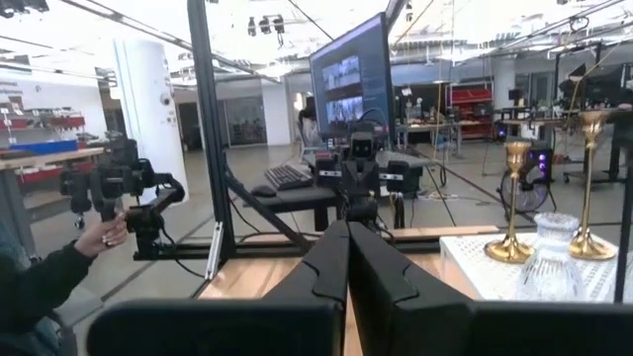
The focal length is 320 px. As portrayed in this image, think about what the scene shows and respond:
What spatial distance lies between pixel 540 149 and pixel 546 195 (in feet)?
2.545

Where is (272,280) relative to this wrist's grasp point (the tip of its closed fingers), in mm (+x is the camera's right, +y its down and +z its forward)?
(-114, 211, 631)

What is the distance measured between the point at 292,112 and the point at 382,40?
11.857ft

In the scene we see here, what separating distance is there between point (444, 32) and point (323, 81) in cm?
391.2

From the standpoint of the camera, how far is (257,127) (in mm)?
4593

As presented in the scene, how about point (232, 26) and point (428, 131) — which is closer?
point (232, 26)

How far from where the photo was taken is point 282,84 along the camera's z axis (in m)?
4.533

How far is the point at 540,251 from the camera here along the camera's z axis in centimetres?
34.7

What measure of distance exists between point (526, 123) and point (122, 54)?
5.541 metres

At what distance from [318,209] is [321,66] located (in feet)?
2.397

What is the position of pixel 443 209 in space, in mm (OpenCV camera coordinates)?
(1389, 314, 3536)

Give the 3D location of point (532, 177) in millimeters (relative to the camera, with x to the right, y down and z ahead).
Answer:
(2417, -35, 3586)

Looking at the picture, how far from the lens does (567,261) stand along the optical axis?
0.334 meters

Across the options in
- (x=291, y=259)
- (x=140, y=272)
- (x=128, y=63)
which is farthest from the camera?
(x=128, y=63)

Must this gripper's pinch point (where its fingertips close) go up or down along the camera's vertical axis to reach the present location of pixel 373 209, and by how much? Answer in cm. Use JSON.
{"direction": "down", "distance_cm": 5.3}

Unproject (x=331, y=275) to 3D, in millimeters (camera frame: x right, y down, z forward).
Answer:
(3, 20, 67)

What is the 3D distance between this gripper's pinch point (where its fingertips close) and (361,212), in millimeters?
708

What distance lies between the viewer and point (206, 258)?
34.72 inches

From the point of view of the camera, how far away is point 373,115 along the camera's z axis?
45.64 inches

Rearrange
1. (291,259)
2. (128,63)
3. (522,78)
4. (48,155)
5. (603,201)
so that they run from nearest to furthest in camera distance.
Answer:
1. (291,259)
2. (48,155)
3. (603,201)
4. (128,63)
5. (522,78)

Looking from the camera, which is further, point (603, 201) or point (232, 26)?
point (232, 26)

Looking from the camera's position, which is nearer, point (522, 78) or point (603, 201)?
point (603, 201)

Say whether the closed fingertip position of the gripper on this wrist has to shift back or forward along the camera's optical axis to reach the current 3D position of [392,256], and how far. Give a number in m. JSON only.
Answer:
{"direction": "back", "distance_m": 0.034}

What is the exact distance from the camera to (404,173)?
647 millimetres

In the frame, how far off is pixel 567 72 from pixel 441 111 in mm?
1823

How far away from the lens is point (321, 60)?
154.7 centimetres

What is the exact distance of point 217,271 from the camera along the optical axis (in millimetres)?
803
